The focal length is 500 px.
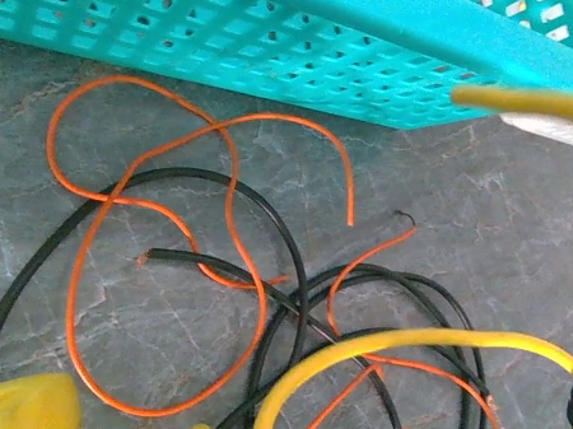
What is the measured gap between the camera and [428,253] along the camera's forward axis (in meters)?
0.23

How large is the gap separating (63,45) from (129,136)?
34 millimetres

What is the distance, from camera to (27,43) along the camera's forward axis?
15.7cm

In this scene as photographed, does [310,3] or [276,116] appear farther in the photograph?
[276,116]

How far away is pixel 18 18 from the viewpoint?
0.14 meters

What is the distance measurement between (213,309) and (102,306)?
36 mm

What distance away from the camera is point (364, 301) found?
0.21 m

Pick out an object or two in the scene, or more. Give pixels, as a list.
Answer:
- thin orange cable (105,209)
- yellow cable (334,353)

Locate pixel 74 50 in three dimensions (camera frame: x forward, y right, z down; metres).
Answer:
(0.160, -0.066, -0.052)

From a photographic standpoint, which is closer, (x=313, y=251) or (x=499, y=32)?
(x=499, y=32)

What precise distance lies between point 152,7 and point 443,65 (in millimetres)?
84

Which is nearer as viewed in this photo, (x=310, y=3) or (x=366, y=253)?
(x=310, y=3)

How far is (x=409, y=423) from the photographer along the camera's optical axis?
0.20 meters

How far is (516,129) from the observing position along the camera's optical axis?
0.30 m

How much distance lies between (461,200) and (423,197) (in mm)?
29

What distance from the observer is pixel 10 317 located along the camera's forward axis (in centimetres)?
14.3

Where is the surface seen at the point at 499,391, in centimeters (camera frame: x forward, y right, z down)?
(23.5, 10.3, 8.5)

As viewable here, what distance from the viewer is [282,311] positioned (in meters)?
0.18
